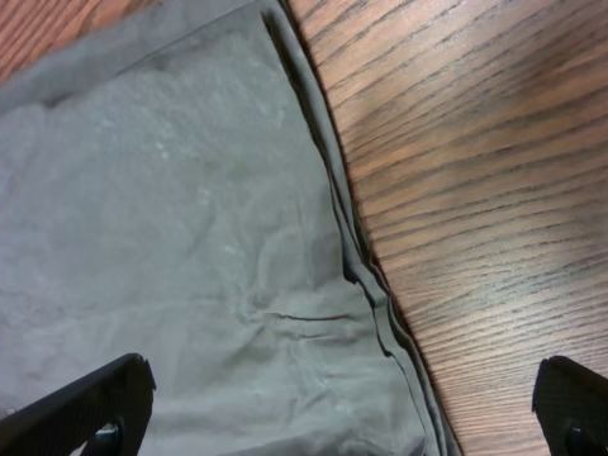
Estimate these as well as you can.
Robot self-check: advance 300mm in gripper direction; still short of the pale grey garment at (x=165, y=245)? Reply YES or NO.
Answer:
NO
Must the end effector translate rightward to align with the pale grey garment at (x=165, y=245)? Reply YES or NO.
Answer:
NO
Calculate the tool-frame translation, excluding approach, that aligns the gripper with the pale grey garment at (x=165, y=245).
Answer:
104mm left, 38mm down
